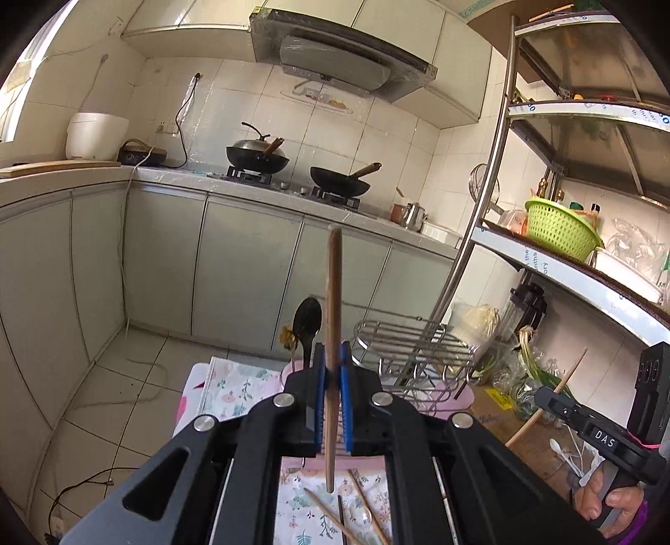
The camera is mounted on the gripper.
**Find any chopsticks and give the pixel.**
x=333, y=319

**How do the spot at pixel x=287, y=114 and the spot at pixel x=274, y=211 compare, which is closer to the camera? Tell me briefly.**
The spot at pixel x=274, y=211.

